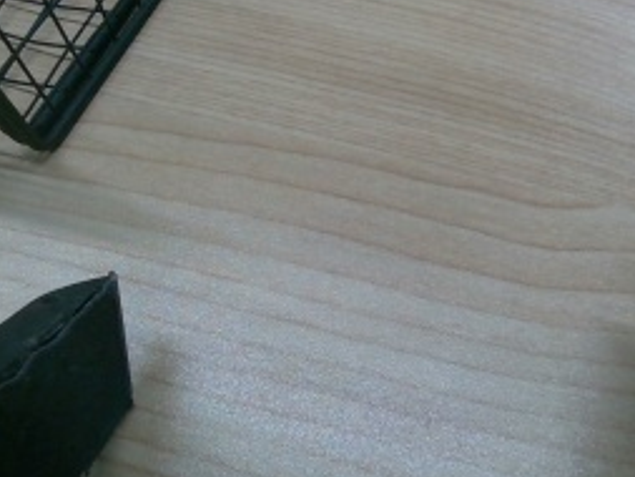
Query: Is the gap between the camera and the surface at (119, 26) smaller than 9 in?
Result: yes
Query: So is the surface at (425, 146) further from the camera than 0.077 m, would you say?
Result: yes
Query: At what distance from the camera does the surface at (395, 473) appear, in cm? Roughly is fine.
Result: 9 cm
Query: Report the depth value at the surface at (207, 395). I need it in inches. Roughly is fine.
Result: 4 in
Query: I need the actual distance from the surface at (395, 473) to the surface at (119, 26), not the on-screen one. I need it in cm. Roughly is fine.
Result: 12 cm
